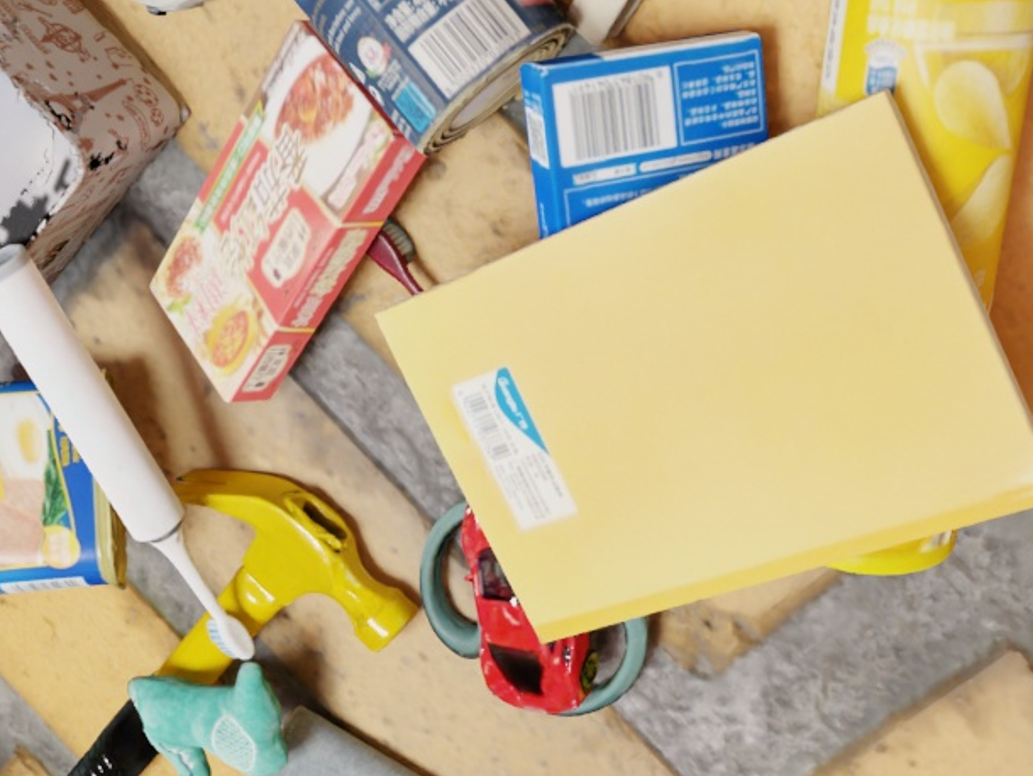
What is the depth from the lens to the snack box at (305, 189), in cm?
65.2
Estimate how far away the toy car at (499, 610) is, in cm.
64.4
